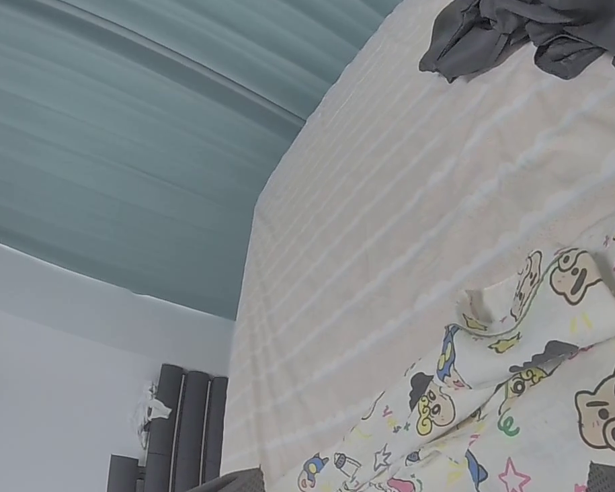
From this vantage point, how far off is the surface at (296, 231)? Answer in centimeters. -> 88.3 cm
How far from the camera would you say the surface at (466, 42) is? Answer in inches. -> 15.8 in
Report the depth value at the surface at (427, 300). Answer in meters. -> 0.344 m
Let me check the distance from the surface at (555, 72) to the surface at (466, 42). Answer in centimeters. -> 14.4 cm
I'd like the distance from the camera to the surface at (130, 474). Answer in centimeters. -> 175.4 cm
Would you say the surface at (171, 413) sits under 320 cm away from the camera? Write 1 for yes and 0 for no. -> 1
